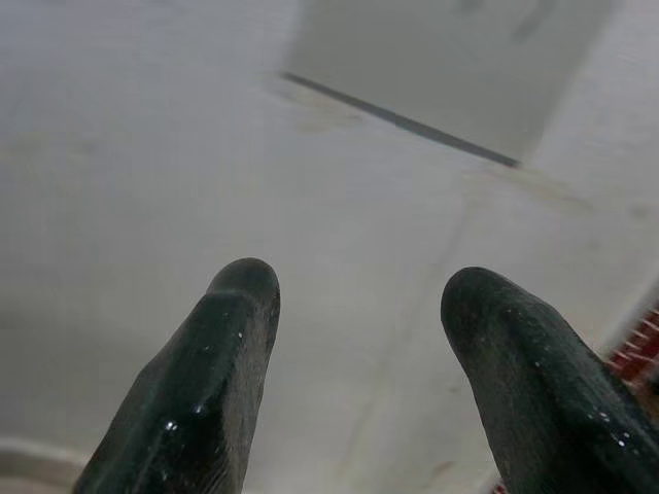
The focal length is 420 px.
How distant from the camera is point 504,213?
20.92 inches

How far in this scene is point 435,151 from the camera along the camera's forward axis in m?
0.490

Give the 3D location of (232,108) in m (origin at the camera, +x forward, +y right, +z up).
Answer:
(0.464, -0.113, 0.152)

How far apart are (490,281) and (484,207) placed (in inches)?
18.38

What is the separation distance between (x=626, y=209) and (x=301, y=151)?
42.0cm

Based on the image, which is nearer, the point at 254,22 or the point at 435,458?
the point at 254,22

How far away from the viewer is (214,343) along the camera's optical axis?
0.210 feet

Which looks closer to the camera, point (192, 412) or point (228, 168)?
point (192, 412)

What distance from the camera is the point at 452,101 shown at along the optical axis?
1.510 ft

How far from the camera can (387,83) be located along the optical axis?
45.1 centimetres

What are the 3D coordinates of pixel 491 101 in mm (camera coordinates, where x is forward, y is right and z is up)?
(461, 174, 159)

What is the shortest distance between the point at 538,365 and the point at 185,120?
1.577 feet

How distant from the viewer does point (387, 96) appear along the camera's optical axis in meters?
0.458

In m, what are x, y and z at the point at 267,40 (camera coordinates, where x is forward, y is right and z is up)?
(0.431, -0.069, 0.212)

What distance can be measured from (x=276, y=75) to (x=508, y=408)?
17.34 inches

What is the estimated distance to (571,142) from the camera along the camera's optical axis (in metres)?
0.489

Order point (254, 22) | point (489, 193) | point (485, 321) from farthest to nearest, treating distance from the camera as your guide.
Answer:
point (489, 193) → point (254, 22) → point (485, 321)

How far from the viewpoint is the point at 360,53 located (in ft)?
1.430

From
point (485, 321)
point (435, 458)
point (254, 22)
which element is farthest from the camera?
point (435, 458)

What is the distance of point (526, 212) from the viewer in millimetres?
531

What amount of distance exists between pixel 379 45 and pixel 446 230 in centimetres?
23.7

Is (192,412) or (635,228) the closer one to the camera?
(192,412)

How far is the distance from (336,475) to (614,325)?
55.7cm
